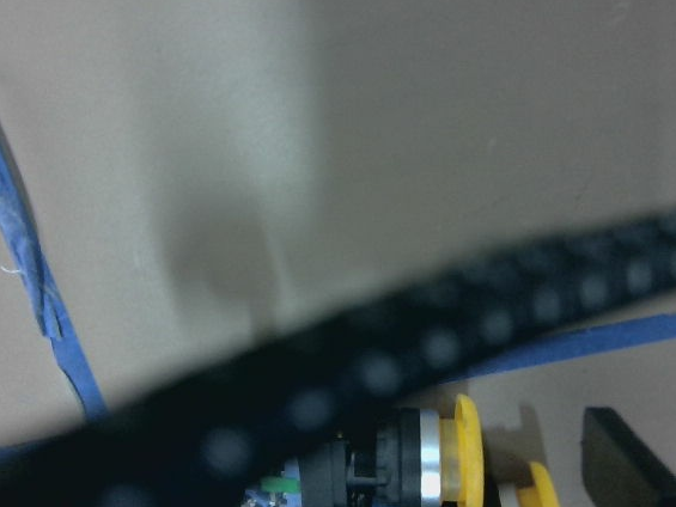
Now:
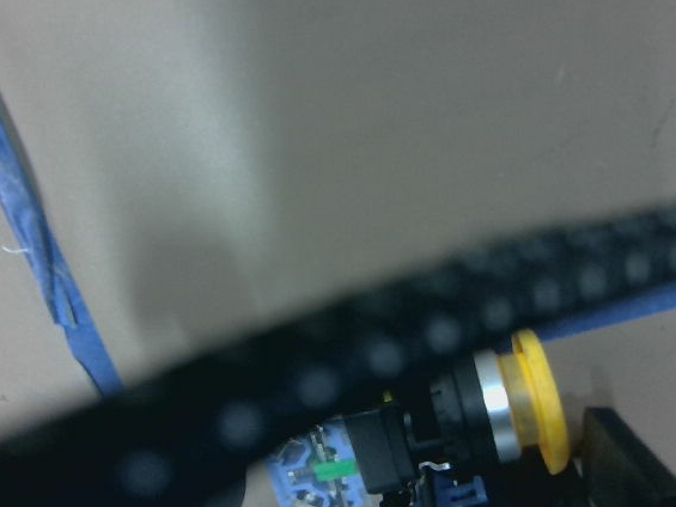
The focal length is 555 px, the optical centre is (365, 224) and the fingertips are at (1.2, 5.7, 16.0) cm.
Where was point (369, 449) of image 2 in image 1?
[313, 476]
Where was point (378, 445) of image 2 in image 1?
[322, 474]
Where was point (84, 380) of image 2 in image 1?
[66, 387]
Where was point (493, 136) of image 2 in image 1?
[433, 194]
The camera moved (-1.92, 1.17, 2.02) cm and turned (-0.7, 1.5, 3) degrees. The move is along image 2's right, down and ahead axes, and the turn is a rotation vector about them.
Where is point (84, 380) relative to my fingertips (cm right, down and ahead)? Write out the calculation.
Match in image 1: (66, 387)
Lens distortion: small
With the camera's turn undone = (66, 387) rotated by (0.7, -1.5, -3) degrees = (57, 398)
Shift in x = 57 - 84 = -27 px
Pixels from centre = 57 - 365 = -308 px
Depth = (focal length × move right - pixels from centre × move ahead) / shift = (555 × (-1.92) - (-308) × 2.02) / (-27) = (-1065.6 - (-622.16)) / (-27) = -443.44 / (-27) = 16.4 cm
Right of the camera = (x - centre x) × depth / focal length = (84 - 365) × 16.4 / 555 = -8.3 cm
Down from the camera = (y - centre y) × depth / focal length = (380 - 224) × 16.4 / 555 = 4.6 cm
From the fingertips = (right, down, depth) - fingertips = (-8.3, 4.6, 16.4) - (1.2, 5.7, 16.0) = (-9.5, -1.1, 0.4) cm
Between the fingers? no
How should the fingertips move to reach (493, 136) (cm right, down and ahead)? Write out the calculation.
Match in image 1: (433, 194)
Lens distortion: small
With the camera's turn undone = (433, 194) rotated by (0.7, -1.5, -3) degrees = (417, 184)
Shift in x = 417 - 493 = -76 px
Pixels from centre = 417 - 365 = 52 px
Depth = (focal length × move right - pixels from centre × move ahead) / shift = (555 × (-1.92) - 52 × 2.02) / (-76) = (-1065.6 - 105.04) / (-76) = -1170.64 / (-76) = 15.4 cm
Right of the camera = (x - centre x) × depth / focal length = (493 - 365) × 15.4 / 555 = 3.6 cm
Down from the camera = (y - centre y) × depth / focal length = (136 - 224) × 15.4 / 555 = -2.4 cm
From the fingertips = (right, down, depth) - fingertips = (3.6, -2.4, 15.4) - (1.2, 5.7, 16.0) = (2.4, -8.1, -0.6) cm
Between the fingers? no
